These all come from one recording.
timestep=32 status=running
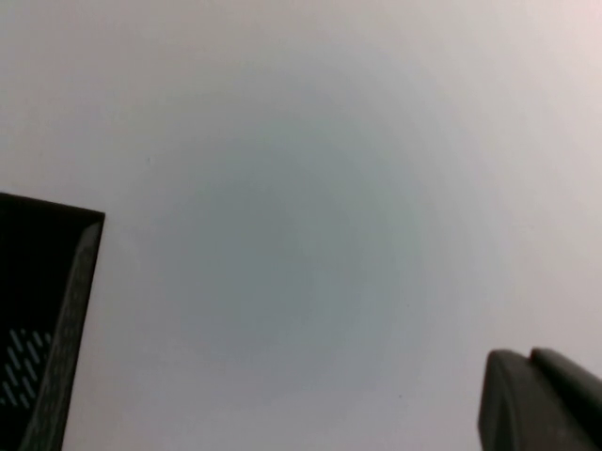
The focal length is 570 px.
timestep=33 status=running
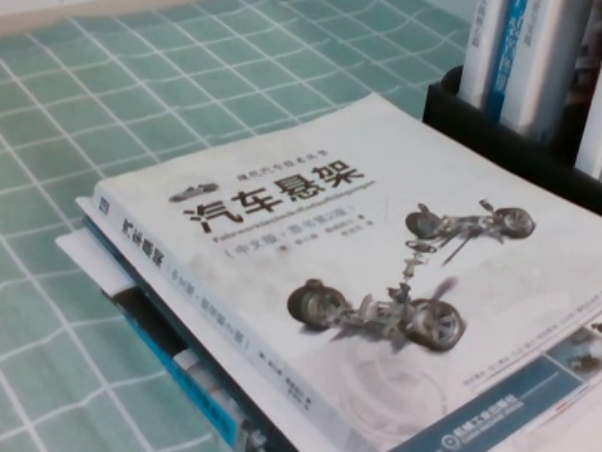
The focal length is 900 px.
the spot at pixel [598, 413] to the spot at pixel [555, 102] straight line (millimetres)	231
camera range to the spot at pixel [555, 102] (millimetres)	524
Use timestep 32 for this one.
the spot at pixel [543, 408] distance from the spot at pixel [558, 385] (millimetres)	10
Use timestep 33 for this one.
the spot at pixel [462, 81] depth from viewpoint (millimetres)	563
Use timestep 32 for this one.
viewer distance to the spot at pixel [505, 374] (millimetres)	101
